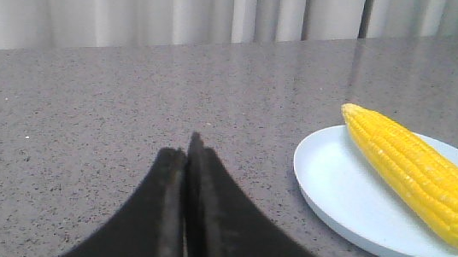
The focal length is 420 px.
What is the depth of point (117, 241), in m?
0.068
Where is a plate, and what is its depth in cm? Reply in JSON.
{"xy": [344, 190], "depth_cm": 38.0}
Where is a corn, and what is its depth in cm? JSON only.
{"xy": [425, 178], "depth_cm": 33.7}
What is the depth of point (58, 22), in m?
0.721
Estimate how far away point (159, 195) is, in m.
0.086
